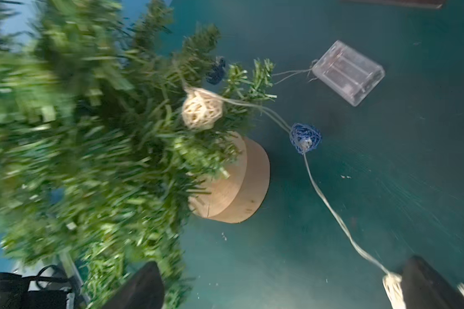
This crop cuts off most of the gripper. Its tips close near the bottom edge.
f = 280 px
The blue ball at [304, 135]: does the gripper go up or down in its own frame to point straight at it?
Go down.
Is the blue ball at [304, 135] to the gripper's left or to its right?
Pretty sure it's right.
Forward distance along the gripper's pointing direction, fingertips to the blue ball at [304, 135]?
18.0 cm forward.
